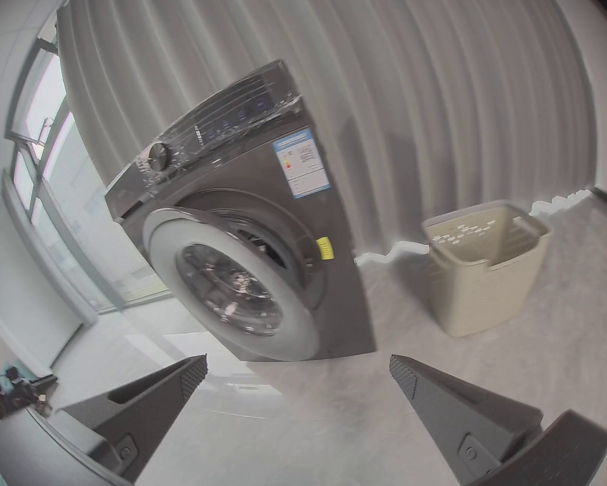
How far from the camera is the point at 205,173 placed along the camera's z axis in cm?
34.7

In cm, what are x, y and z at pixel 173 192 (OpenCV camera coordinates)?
(-28.0, -11.4, 37.0)

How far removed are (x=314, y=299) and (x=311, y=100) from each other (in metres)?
0.78

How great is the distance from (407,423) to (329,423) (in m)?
0.23

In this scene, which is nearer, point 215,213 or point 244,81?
point 244,81

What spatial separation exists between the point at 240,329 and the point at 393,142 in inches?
38.02

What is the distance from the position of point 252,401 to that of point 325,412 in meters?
0.29

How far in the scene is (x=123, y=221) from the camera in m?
0.42

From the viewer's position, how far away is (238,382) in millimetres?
677

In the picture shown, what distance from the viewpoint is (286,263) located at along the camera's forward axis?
0.44 meters

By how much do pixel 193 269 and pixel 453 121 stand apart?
45.77 inches

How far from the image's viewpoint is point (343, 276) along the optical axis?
1.457ft

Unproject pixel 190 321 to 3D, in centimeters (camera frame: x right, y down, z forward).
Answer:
(-80.1, 54.4, 118.7)

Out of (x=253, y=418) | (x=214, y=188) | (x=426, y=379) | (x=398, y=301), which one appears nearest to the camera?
(x=426, y=379)

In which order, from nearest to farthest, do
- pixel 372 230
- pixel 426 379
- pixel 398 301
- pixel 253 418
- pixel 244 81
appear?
pixel 426 379, pixel 244 81, pixel 253 418, pixel 398 301, pixel 372 230

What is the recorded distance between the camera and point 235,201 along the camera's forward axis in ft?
1.25

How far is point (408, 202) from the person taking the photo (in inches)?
35.66

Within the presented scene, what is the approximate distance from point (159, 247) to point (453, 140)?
1.16 m

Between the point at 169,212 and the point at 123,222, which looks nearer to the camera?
the point at 169,212

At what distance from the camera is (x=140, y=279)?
1648mm

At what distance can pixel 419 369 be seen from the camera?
7.4cm

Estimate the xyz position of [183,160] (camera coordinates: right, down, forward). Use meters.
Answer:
(-0.230, -0.164, 0.328)

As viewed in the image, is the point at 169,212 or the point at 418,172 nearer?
the point at 169,212
